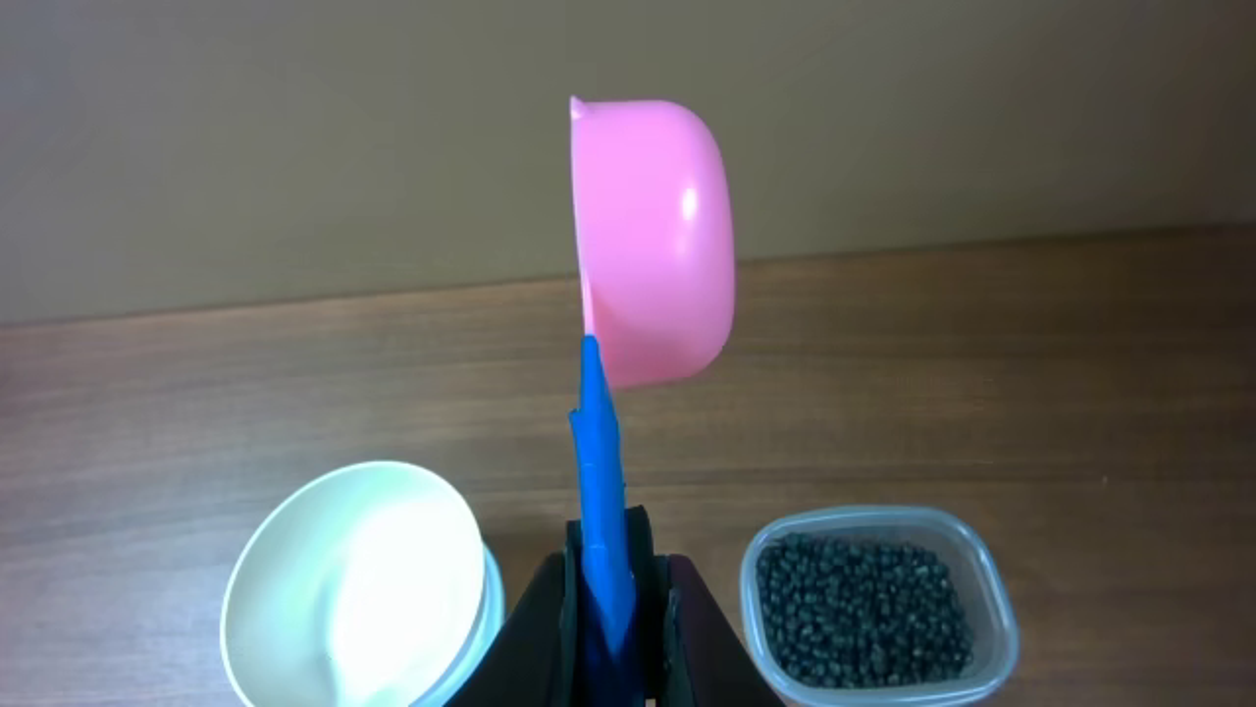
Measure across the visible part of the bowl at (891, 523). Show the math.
True size ≈ 16.3 cm
Edge pixels: (742, 606), (1009, 606)
Size in pixels = 1009 - 742 = 267 px
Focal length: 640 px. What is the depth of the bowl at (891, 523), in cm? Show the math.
Distance = focal length * true size / size in pixels = 640 * 16.3 / 267 = 39.1 cm
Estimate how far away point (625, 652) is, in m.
0.076
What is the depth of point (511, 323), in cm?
63.7
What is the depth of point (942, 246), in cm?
64.8
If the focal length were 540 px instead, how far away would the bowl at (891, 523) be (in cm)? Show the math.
Distance = focal length * true size / size in pixels = 540 * 16.3 / 267 = 33.0 cm
